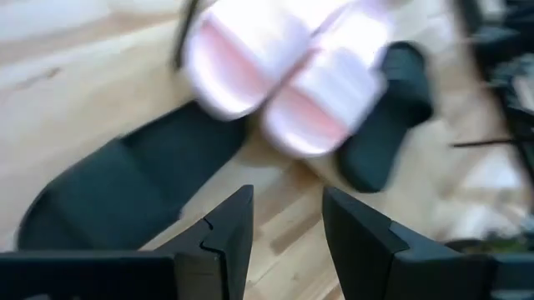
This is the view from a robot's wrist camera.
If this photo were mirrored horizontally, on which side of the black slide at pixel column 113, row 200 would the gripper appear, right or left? left
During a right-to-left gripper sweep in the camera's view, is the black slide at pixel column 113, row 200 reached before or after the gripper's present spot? after
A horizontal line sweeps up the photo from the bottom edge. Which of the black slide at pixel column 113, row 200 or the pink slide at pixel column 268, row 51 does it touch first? the black slide
